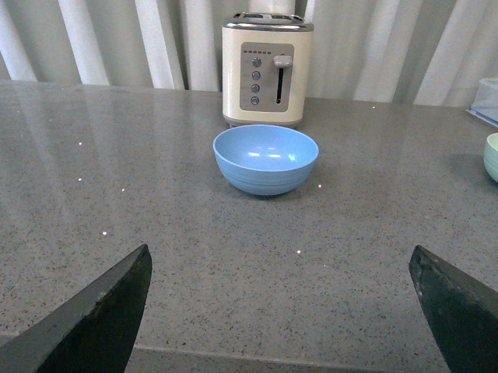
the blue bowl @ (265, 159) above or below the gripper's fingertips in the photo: above
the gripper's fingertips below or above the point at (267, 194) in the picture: below
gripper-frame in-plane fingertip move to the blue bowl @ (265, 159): right 1.6 cm and down 11.6 cm
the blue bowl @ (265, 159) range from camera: 45.0 cm
